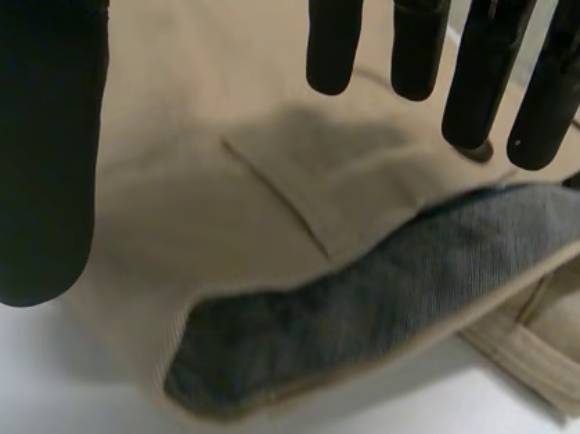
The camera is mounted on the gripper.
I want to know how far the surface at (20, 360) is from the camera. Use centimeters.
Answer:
about 25.6 cm
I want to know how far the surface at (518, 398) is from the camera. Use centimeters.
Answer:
about 31.8 cm
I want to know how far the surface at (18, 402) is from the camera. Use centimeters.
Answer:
about 24.3 cm
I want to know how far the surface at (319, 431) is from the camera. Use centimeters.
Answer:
about 27.3 cm
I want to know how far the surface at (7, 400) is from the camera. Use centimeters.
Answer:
about 24.3 cm
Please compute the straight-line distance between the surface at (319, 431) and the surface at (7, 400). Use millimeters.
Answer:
about 146 mm
